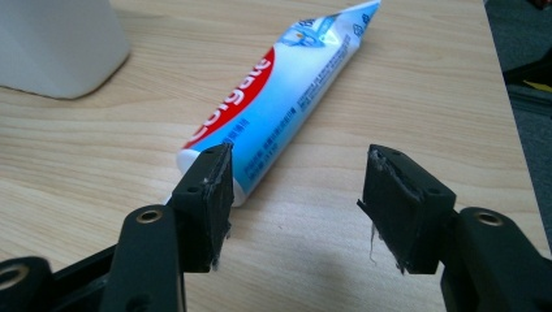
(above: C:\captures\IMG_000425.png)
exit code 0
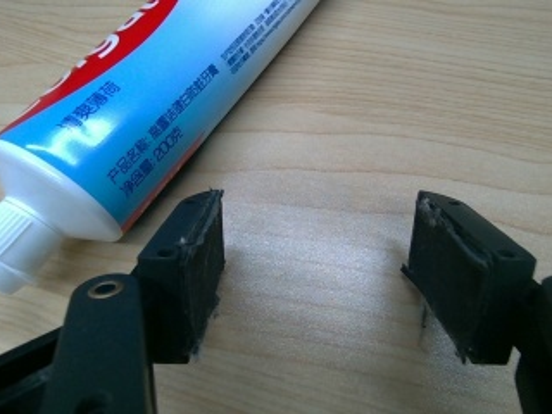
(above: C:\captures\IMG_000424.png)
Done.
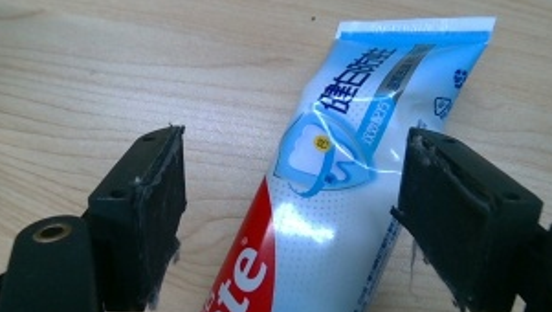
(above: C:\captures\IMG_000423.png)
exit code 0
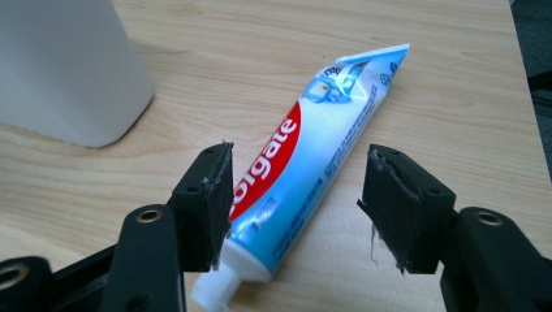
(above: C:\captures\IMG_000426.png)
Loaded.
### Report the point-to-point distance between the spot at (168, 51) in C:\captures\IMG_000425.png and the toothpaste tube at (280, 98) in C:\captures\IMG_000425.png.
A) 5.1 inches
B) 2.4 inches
A

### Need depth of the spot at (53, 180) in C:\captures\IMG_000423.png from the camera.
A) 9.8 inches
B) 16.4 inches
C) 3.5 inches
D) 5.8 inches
D

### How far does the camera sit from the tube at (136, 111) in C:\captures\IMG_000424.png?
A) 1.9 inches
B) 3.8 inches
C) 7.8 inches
B

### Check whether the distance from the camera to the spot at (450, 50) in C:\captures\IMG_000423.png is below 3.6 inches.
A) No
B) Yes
A

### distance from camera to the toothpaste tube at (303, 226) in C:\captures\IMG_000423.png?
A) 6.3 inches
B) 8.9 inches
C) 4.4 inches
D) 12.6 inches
C

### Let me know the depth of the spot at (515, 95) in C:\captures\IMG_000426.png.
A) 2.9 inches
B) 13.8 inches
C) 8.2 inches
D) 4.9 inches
C

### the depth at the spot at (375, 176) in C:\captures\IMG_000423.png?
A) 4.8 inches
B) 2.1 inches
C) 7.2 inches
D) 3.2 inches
A

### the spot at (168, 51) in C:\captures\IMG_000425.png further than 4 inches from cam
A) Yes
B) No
A

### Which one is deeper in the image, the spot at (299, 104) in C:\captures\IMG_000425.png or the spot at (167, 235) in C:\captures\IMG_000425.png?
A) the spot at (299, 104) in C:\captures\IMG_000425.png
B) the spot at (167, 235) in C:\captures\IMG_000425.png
A

